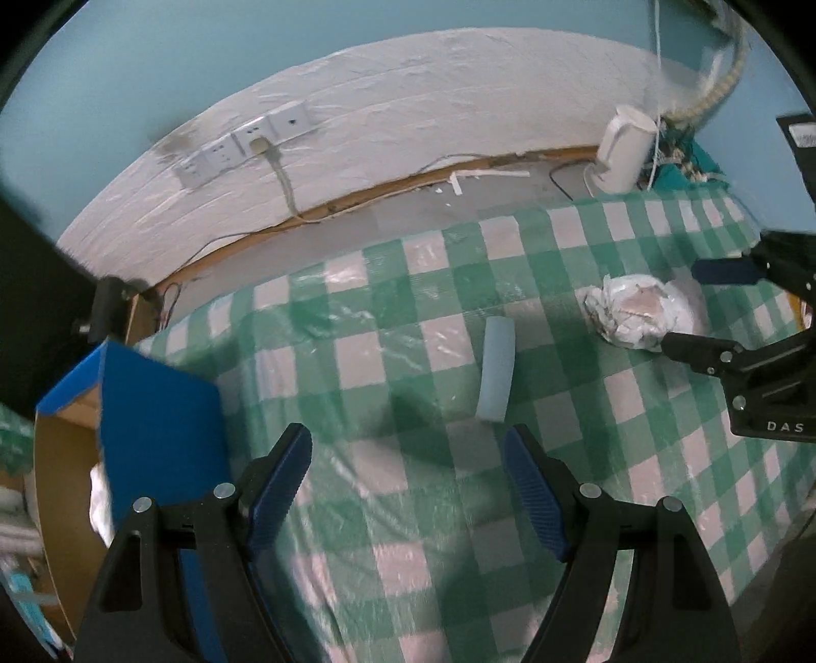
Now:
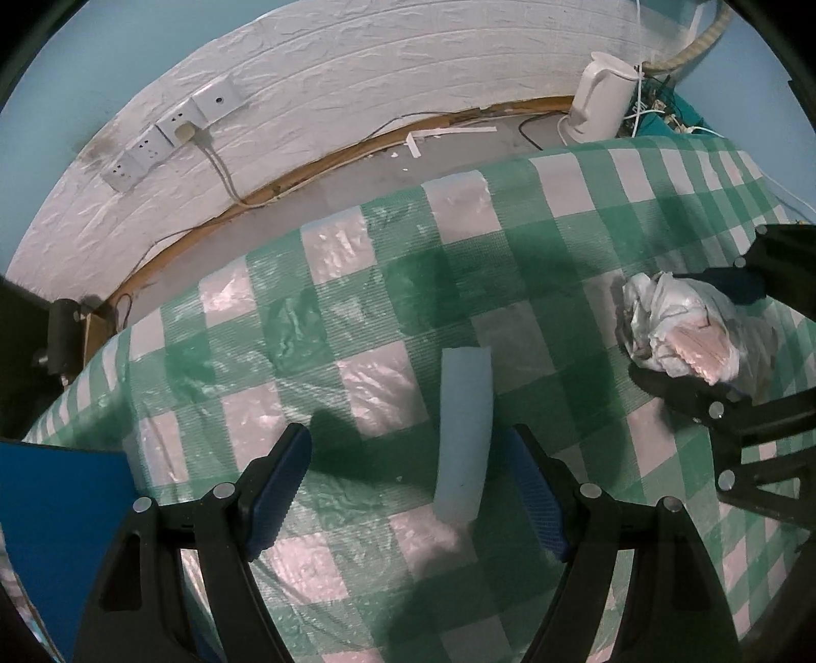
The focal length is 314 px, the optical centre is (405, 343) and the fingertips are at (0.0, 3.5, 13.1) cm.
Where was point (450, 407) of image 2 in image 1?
[489, 352]
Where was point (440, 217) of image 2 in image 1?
[489, 243]
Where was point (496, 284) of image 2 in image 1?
[520, 286]
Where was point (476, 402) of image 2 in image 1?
[505, 350]
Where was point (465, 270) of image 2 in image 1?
[502, 276]
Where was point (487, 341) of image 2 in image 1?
[513, 317]
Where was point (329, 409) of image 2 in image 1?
[412, 352]
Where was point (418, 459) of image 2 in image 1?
[466, 387]
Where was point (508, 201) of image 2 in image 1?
[531, 237]
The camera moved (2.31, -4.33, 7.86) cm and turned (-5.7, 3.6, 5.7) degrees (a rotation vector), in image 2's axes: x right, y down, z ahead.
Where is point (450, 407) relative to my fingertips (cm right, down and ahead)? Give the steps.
Match in image 1: (489, 352)
Lens distortion: small
Without the rotation = (489, 352) rotated by (5.7, -3.6, -5.7) degrees = (467, 314)
Disparity in y = 314 - 407 = -93 px
Pixels from centre = 314 - 343 = -29 px
Depth = (focal length · move down - pixels from centre · move ahead) / disparity = (314 · (-4.33) - (-29) · 7.86) / (-93) = (-1359.62 - (-227.94)) / (-93) = -1131.68 / (-93) = 12.2 cm
Right of the camera = (x - centre x) · depth / focal length = (450 - 405) · 12.2 / 314 = 1.7 cm
Down from the camera = (y - centre y) · depth / focal length = (407 - 343) · 12.2 / 314 = 2.5 cm
From the fingertips = (right, down, depth) - fingertips = (1.7, 2.5, 12.2) - (0.0, 3.5, 13.1) = (1.7, -1.0, -0.9) cm
Between the fingers? maybe
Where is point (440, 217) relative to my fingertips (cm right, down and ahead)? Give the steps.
Match in image 1: (489, 243)
Lens distortion: too large to triangulate
Estimated depth ≈ 13.2 cm
Right of the camera ≈ 1.6 cm
Down from the camera ≈ -5.7 cm
From the fingertips = (right, down, depth) - fingertips = (1.6, -5.7, 13.2) - (0.0, 3.5, 13.1) = (1.6, -9.2, 0.1) cm
Between the fingers? no
